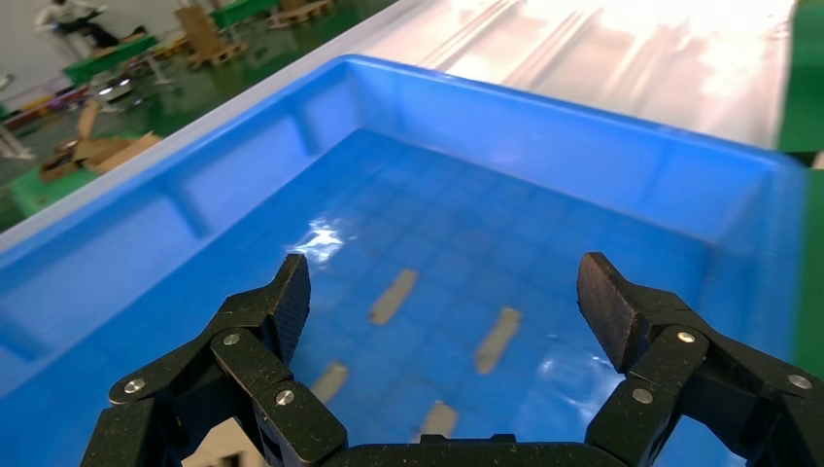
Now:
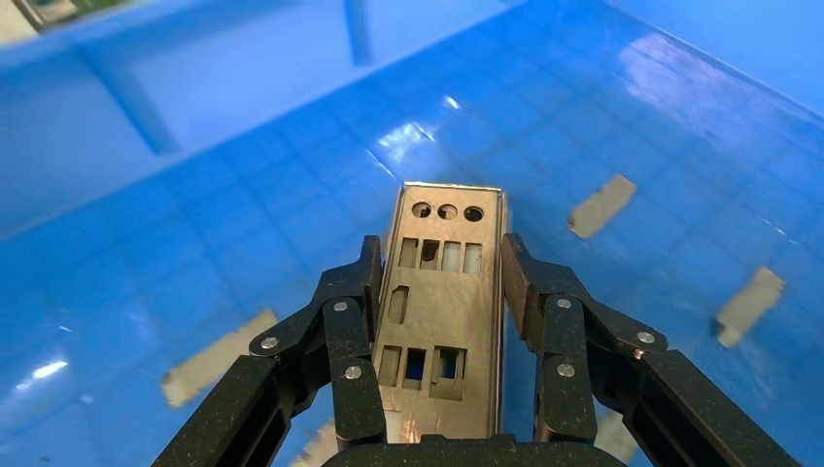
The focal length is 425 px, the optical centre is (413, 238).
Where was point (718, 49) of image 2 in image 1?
[465, 153]
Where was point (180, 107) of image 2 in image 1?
[46, 320]
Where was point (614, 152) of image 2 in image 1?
[400, 251]
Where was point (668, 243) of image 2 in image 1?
[442, 310]
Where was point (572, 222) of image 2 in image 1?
[373, 315]
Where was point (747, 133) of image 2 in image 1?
[492, 210]
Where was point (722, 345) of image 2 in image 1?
[483, 375]
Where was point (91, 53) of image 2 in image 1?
out of view
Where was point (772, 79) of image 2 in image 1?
[503, 166]
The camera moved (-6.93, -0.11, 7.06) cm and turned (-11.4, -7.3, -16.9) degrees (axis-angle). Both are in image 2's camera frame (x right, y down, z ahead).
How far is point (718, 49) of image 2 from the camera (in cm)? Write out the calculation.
Same point in image 1: (465, 153)
Lens distortion: small
With the camera's turn undone = (465, 153) rotated by (11.4, 7.3, 16.9) degrees = (563, 87)
Shift in x = 563 − 718 = -155 px
Pixels from centre = 563 − 413 = 150 px
Depth = (focal length × move right − pixels from centre × move ahead) ÷ shift = (425 × (-6.93) − 150 × 7.06) ÷ (-155) = (-2945.25 − 1059) ÷ (-155) = -4004.25 ÷ (-155) = 25.8 cm
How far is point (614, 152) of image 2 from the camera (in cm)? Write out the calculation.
Same point in image 1: (400, 251)
Lens distortion: small
With the camera's turn undone = (400, 251) rotated by (11.4, 7.3, 16.9) degrees = (463, 170)
Shift in x = 463 − 614 = -151 px
Pixels from centre = 463 − 413 = 50 px
Depth = (focal length × move right − pixels from centre × move ahead) ÷ shift = (425 × (-6.93) − 50 × 7.06) ÷ (-151) = (-2945.25 − 353) ÷ (-151) = -3298.25 ÷ (-151) = 21.8 cm
